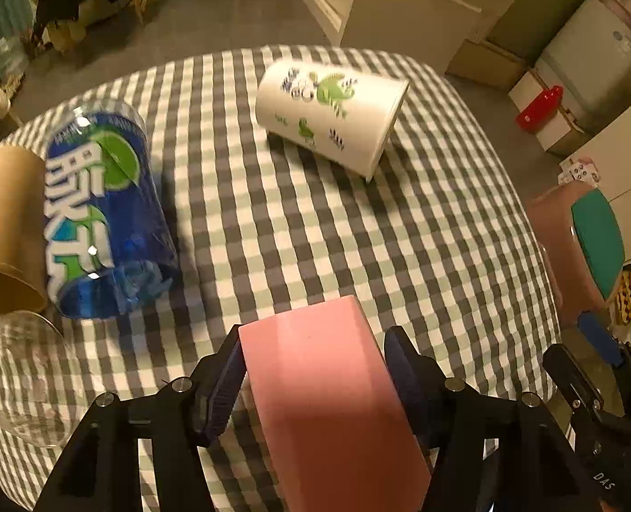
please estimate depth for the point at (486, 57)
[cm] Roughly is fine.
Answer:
It's roughly 101 cm from the lens.
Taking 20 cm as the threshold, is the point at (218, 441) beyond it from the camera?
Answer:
No.
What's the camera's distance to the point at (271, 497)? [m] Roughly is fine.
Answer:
Somewhere near 0.11 m.
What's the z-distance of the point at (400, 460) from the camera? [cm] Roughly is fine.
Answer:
7 cm from the camera.
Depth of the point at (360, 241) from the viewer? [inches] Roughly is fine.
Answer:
Approximately 7 in.
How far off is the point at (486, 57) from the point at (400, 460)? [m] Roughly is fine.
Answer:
Around 1.76 m.
